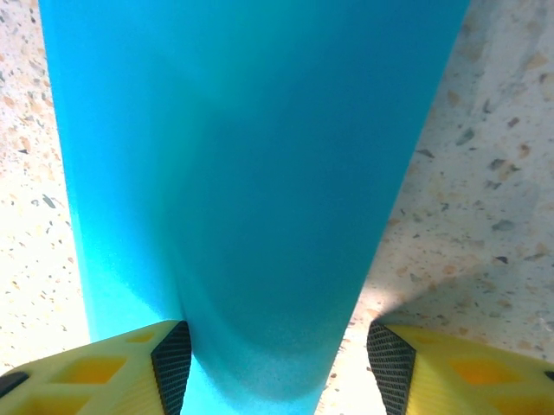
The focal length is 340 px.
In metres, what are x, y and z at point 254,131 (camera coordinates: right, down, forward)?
(-0.005, -0.016, 0.070)

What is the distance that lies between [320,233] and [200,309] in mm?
45

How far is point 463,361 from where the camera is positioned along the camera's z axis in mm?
69

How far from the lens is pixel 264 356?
3.93 inches

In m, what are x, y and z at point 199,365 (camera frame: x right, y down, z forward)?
(-0.026, 0.051, 0.112)

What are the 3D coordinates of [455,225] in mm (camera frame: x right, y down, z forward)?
(37, 3, 71)

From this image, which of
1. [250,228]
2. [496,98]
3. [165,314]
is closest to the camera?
[496,98]

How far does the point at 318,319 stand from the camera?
0.295ft

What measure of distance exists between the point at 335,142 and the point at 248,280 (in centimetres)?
4.3

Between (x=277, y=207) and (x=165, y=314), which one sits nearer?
(x=277, y=207)

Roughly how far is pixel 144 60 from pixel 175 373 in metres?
0.073

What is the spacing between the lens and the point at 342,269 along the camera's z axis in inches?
3.20

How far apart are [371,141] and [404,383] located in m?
0.053

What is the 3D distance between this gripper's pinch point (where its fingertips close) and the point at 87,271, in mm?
69

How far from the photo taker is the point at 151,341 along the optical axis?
7.6cm

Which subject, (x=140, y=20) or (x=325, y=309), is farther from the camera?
(x=325, y=309)

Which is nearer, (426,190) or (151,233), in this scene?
(426,190)

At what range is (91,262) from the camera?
109mm

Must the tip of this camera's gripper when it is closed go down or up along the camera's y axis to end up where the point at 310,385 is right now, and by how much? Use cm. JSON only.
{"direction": "down", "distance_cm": 2.0}

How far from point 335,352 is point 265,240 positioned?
0.042 metres

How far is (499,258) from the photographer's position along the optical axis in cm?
7.2

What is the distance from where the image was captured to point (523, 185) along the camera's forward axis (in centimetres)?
6.4

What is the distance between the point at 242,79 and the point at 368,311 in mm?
64

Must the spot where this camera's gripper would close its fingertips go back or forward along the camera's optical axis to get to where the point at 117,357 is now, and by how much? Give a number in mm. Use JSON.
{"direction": "back", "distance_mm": 24}

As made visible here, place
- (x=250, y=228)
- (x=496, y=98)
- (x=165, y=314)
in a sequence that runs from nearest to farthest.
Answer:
(x=496, y=98) → (x=250, y=228) → (x=165, y=314)

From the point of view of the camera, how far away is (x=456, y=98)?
61 mm

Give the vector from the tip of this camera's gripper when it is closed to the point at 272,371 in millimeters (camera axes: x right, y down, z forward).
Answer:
(-3, 14, 9)
